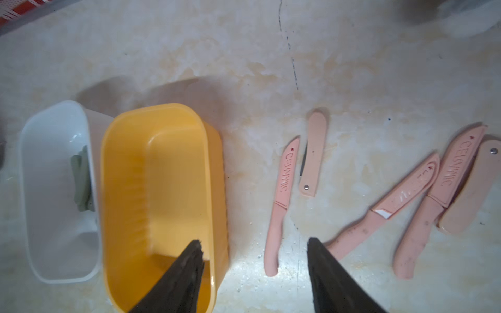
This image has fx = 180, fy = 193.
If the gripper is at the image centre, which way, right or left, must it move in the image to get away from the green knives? right
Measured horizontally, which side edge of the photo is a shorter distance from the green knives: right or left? left
